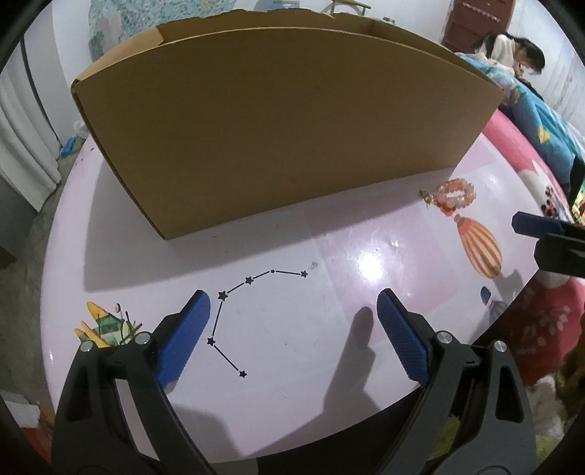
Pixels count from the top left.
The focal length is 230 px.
Quick check: how far is point (330, 280) from point (224, 195) in inches?
3.0
Is it point (486, 255) or point (224, 195) that's closer to the camera?
point (224, 195)
Between point (265, 240) and point (426, 245), how far is it in inches?
4.5
Roughly how far is point (447, 254) from point (486, 255) in the actual scene in inches?
2.1
Estimate the distance between the camera and point (426, 245). (Unit: inches)
5.7
For this image, determine the depth of point (330, 280). (Unit: inches)
5.0
